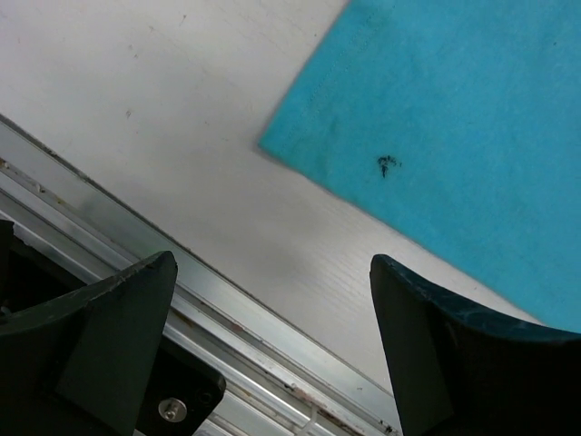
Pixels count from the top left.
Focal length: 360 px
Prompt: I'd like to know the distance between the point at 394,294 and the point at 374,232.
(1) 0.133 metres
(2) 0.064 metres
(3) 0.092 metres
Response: (3) 0.092 metres

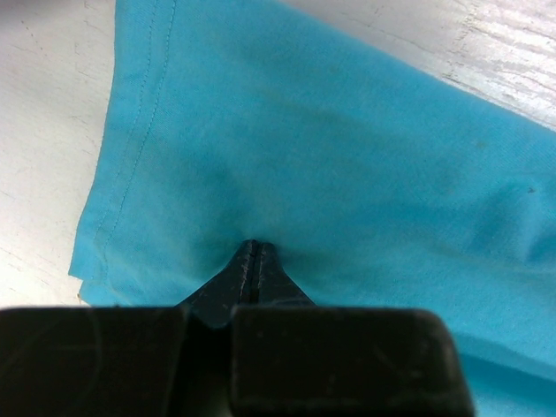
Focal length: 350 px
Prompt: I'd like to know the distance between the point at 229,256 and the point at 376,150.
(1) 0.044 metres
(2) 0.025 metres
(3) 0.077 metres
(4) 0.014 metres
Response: (3) 0.077 metres

